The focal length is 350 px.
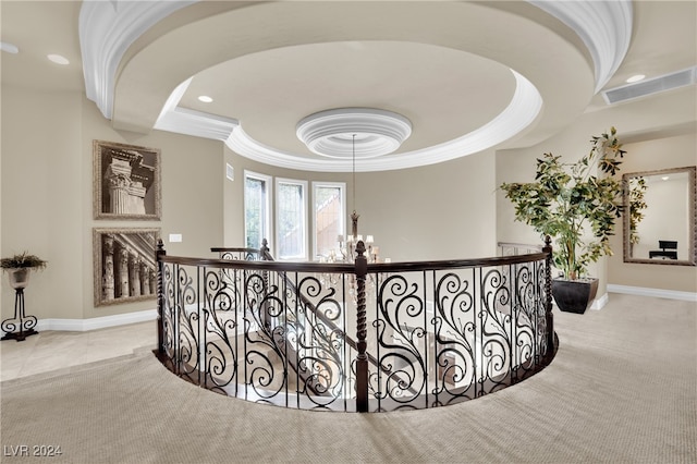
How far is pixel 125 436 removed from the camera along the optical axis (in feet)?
6.39

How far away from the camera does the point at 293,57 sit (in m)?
3.23

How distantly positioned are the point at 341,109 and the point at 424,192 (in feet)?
10.3

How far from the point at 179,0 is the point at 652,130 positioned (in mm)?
5272

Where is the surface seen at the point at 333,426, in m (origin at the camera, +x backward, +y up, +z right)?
(-2.05, -1.15, -0.09)

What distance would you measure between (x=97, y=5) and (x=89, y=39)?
44 cm

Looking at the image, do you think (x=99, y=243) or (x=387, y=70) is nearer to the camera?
(x=387, y=70)

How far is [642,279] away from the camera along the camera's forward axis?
564 cm

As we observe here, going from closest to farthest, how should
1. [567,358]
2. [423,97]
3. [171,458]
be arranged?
[171,458], [567,358], [423,97]

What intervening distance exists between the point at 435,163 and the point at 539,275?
4.14 meters

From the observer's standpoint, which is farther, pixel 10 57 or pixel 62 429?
pixel 10 57

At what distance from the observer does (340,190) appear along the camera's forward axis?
7.93m

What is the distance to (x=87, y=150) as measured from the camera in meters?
4.14

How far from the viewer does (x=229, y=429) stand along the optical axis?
2.01 metres

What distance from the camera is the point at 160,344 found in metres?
3.20

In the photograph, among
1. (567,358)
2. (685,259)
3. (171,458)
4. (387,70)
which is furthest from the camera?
(685,259)

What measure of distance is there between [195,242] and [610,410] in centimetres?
482

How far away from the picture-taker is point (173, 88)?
3.15 meters

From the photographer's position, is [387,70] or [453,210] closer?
[387,70]

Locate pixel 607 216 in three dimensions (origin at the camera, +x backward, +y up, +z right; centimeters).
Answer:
(-397, 18, 297)

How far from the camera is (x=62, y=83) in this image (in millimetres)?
3850

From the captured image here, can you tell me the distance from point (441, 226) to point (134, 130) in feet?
17.4

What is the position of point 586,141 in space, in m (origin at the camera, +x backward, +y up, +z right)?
(-4.69, 1.23, 3.22)
